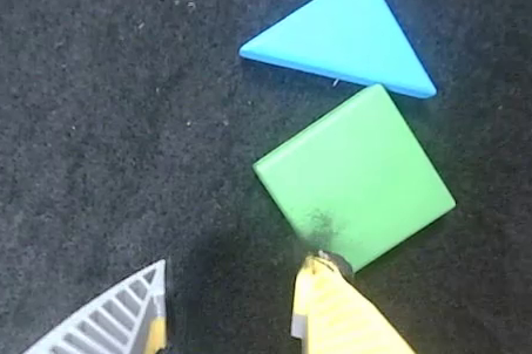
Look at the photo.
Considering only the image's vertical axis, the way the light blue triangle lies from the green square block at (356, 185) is up.
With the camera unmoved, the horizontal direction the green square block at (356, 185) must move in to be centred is left.
